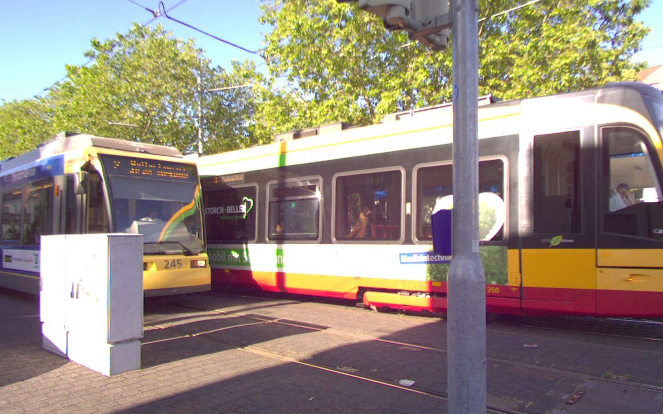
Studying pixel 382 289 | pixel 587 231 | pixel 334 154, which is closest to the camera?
pixel 587 231

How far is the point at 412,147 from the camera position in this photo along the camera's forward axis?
25.3 ft

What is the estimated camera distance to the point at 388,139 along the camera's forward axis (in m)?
8.02

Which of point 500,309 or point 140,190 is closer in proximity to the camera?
point 500,309

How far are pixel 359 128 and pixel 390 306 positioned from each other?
3201mm

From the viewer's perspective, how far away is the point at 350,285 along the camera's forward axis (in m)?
8.38

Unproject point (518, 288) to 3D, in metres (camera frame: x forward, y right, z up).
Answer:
(6.51, 2.62, -1.11)

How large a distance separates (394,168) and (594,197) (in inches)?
117

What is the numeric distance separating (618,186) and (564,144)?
94.1 inches

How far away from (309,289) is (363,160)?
2632 millimetres

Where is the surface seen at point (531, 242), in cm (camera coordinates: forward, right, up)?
(642, 275, -48)

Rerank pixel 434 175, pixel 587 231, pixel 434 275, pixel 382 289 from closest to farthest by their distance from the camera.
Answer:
pixel 587 231
pixel 434 275
pixel 382 289
pixel 434 175

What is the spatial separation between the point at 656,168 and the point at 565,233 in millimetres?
1270

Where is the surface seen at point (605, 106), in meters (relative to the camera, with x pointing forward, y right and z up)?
(6.03, 3.51, 1.24)

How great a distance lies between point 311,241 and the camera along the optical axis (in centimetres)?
899

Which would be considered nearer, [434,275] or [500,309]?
[500,309]

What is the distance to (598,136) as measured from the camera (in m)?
6.04

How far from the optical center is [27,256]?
9.66m

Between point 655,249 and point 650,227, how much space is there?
0.85 ft

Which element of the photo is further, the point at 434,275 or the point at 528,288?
the point at 434,275

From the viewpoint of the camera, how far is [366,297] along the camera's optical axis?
8162 millimetres

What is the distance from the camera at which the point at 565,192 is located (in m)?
6.19

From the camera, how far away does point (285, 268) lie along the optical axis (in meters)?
9.35
